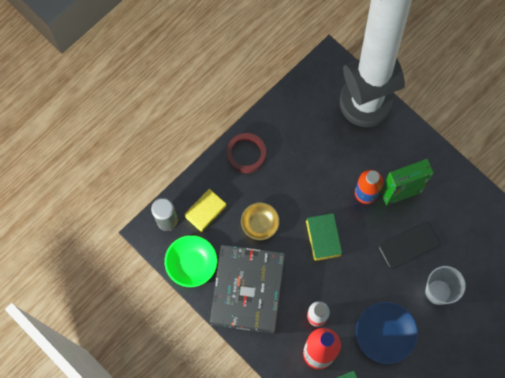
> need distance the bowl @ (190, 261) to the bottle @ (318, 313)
The distance is about 36 cm.
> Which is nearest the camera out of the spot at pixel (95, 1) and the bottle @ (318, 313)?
Should be the bottle @ (318, 313).
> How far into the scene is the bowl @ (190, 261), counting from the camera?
Roughly 248 cm from the viewpoint.
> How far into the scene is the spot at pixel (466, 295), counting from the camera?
246 cm or so.
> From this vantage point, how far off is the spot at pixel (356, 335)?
Looks like 240 cm.
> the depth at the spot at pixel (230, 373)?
329 cm from the camera.
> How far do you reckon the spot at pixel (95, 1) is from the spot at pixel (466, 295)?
Best guess: 175 cm.
